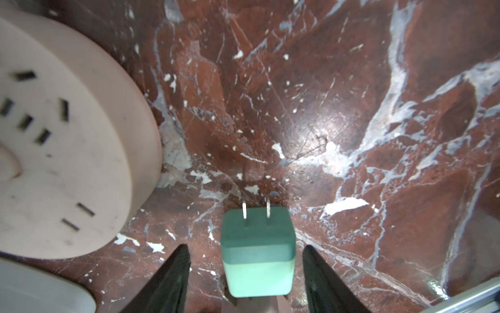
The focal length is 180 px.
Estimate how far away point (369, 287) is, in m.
0.149
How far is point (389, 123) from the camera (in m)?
0.095
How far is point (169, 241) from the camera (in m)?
0.124
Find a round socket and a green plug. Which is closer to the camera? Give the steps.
Round socket: pixel (68, 162), depth: about 6.8 cm
Green plug: pixel (257, 254), depth: about 9.2 cm
Depths: 6.8 < 9.2
Answer: round socket
